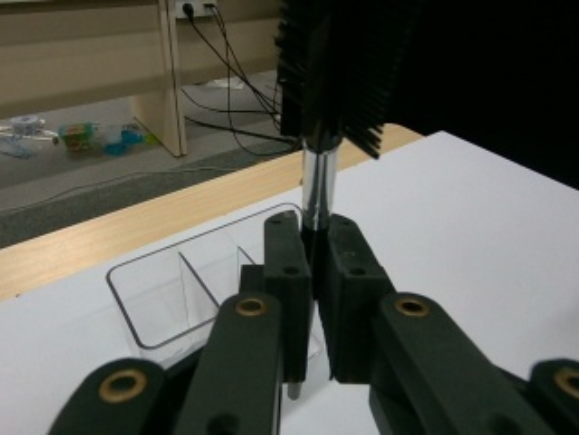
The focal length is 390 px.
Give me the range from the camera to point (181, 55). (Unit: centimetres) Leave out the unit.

154.1

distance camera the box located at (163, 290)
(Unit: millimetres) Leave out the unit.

234

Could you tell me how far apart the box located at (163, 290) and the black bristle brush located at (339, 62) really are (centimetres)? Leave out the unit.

19.3

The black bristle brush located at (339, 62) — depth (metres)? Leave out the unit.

0.078

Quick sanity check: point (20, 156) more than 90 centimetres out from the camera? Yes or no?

yes

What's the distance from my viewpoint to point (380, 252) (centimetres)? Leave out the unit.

39.0

